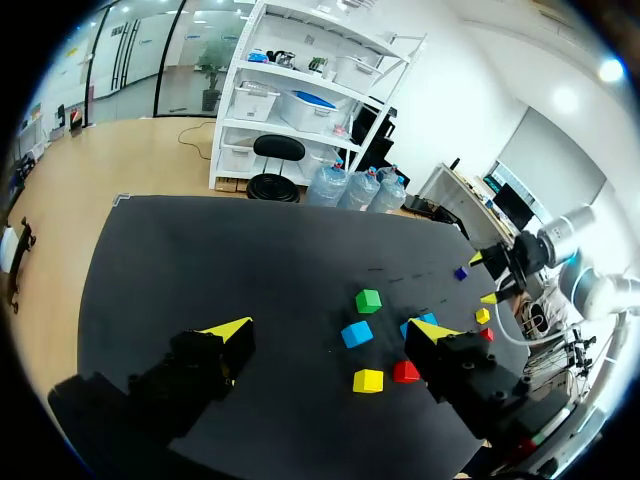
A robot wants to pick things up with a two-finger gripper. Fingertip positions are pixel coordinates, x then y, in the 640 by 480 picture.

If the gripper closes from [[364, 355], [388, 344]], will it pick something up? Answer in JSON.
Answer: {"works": false, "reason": "misses"}

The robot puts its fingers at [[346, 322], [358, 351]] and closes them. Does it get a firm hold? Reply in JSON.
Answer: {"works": true}

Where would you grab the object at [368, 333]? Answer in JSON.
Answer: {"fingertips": [[346, 318], [361, 354]]}

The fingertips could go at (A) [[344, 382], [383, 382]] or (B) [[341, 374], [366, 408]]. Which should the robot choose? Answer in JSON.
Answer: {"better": "A", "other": "slips"}

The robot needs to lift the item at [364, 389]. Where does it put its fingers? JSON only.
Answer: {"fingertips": [[352, 365], [378, 396]]}

